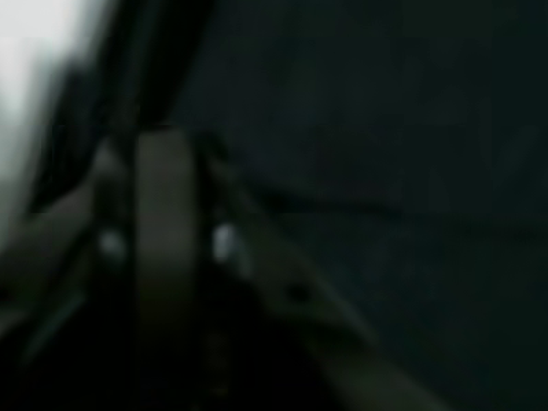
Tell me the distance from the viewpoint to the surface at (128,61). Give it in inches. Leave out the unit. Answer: 6.1
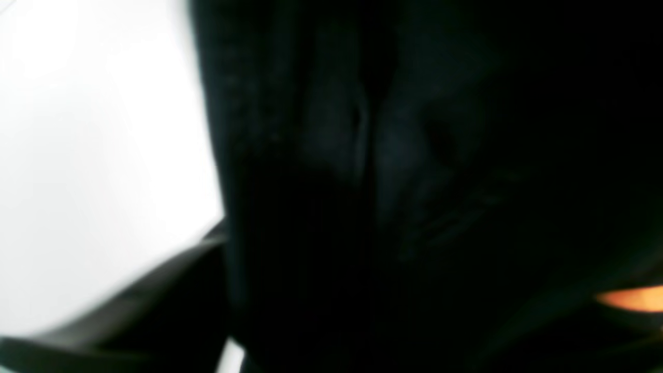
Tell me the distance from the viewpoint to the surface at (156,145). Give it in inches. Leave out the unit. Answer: 6.2
